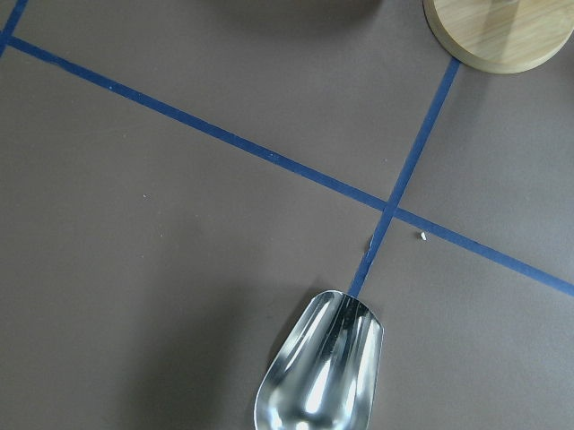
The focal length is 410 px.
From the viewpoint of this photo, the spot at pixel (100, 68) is 15.5 in away.
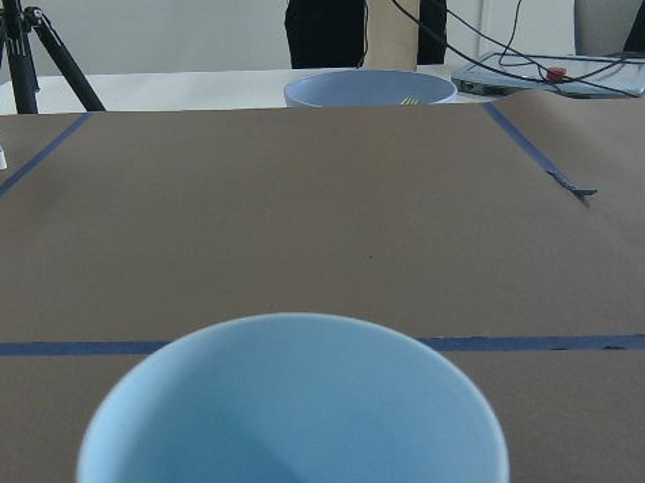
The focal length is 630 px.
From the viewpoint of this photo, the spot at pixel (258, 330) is 5.7 in away.
